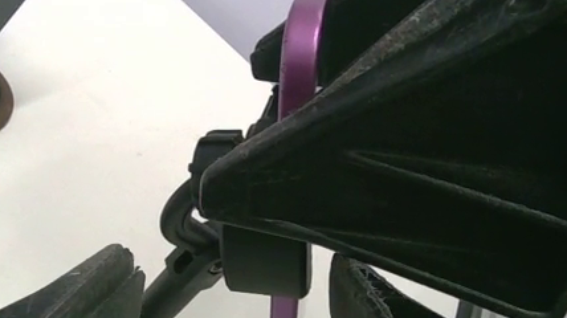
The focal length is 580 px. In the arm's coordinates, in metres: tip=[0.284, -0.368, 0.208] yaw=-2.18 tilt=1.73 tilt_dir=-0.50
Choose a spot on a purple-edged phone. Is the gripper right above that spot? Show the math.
Purple-edged phone: pixel (302, 36)
Going straight down, the gripper lands at: (231, 255)
Error right in the image: about -0.017 m (as if seen from straight overhead; perspective puts the point's pixel right of the landing spot)
Error up in the image: about 0.009 m
Image right, in the arm's axes = (cos(yaw), sin(yaw)) = (cos(-2.18), sin(-2.18)) = (-0.572, -0.820)
Image up, in the arm's axes = (-sin(yaw), cos(yaw)) = (0.820, -0.572)
Move = error right * image right + error up * image up = -0.017 * (-0.572, -0.820) + 0.009 * (0.820, -0.572) = (0.017, 0.009) m
New position = tip + move = (0.284, -0.368) + (0.017, 0.009) = (0.301, -0.359) m
Distance to move = sqrt(0.017^2 + 0.009^2) = 0.019 m
Lined up (within 0.02 m)? 0.019 < 0.02, so yes
